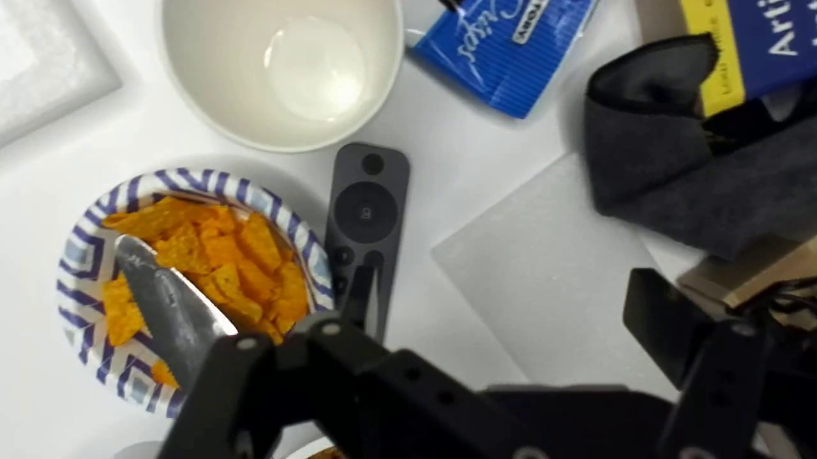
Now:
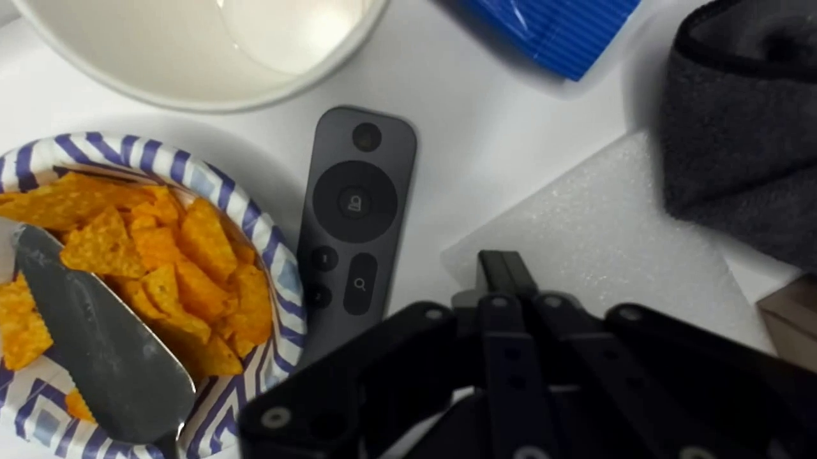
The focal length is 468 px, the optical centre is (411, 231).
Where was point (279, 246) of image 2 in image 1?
[314, 244]
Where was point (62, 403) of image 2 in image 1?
[148, 372]
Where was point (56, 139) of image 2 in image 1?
[155, 173]
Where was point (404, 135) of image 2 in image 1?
[400, 162]
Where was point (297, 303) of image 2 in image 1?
[328, 286]
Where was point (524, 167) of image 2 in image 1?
[490, 182]
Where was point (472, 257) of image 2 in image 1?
[455, 251]
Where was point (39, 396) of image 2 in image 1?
[132, 367]
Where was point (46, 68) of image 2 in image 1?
[139, 123]
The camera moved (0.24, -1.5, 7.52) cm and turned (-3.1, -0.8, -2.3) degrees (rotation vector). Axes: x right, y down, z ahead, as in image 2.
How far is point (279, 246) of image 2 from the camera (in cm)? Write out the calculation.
Same point in image 1: (314, 244)
Lens distortion: small
With the camera's turn undone = (314, 244) rotated by (3.1, 0.8, 2.3) degrees = (321, 215)
Parallax in x = 321 - 279 = 42 px
Pixels from centre = 321 - 411 = -90 px
Depth = (focal length * move right - pixels from centre * move ahead) / parallax = (468 * 0.24 - (-90) * 7.52) / 42 = (112.32 - (-676.8)) / 42 = 789.12 / 42 = 18.8 cm
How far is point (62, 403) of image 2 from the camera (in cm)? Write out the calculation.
Same point in image 1: (148, 372)
Lens distortion: small
With the camera's turn undone = (148, 372) rotated by (3.1, 0.8, 2.3) degrees = (155, 334)
Parallax in x = 155 - 62 = 93 px
Pixels from centre = 155 - 411 = -256 px
Depth = (focal length * move right - pixels from centre * move ahead) / parallax = (468 * 0.24 - (-256) * 7.52) / 93 = (112.32 - (-1925.12)) / 93 = 2037.44 / 93 = 21.9 cm
